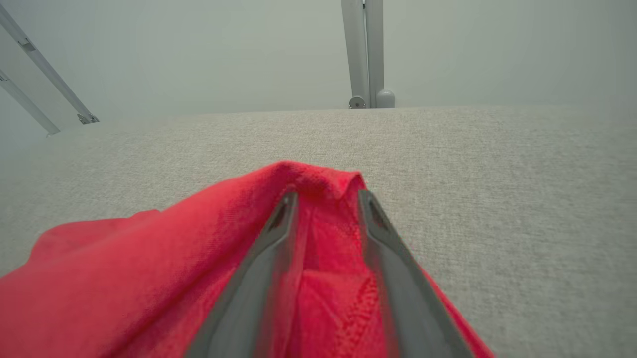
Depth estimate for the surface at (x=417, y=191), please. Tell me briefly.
Looks like 15.0 cm.
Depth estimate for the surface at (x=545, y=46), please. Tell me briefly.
Looks like 38.3 cm.
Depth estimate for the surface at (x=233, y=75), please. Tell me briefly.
Looks like 59.4 cm.
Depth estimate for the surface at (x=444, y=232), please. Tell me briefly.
Looks like 12.6 cm.
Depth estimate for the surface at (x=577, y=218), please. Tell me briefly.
Looks like 11.9 cm.
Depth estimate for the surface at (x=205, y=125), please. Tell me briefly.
Looks like 28.9 cm.
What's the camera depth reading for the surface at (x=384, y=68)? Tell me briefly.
Estimated at 49.3 cm.
